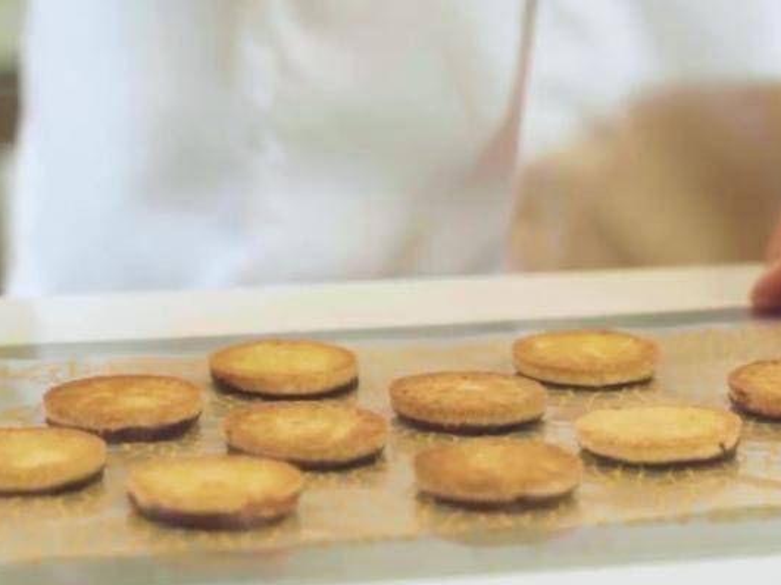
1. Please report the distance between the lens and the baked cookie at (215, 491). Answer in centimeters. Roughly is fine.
84cm
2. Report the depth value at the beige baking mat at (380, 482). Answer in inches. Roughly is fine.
34in
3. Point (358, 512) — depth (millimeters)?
848mm
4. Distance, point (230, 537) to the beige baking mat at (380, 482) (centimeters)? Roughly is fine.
6cm
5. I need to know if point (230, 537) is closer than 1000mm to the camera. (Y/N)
Y
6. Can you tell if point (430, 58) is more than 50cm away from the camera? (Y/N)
Y
